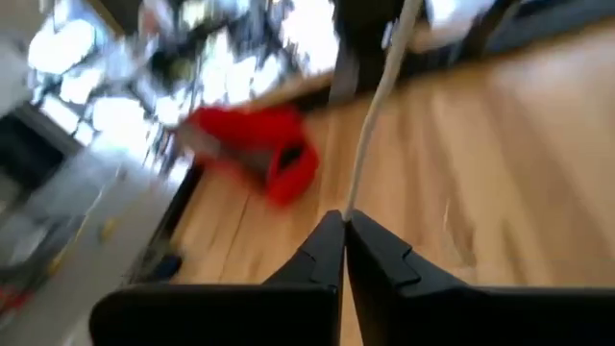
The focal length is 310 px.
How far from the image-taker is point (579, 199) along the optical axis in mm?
278

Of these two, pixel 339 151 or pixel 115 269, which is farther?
pixel 115 269

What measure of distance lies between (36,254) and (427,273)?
3336 mm

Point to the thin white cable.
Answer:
(377, 107)

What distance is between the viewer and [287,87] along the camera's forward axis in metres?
0.731

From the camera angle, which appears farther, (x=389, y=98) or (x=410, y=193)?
(x=389, y=98)

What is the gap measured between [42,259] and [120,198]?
2.354 feet

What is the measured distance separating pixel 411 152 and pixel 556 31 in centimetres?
28.3

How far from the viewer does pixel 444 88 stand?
0.476 metres

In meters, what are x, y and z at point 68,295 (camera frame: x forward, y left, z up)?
(2.046, 1.609, -0.798)

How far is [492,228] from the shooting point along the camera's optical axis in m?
0.294

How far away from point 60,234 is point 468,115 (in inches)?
128.13

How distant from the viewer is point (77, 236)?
2.590m

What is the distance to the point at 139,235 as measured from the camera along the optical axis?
2.147 m

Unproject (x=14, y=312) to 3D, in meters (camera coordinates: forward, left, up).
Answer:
(2.214, 2.119, -0.983)

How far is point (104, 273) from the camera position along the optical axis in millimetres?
2028

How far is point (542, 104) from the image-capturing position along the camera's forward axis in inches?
14.65
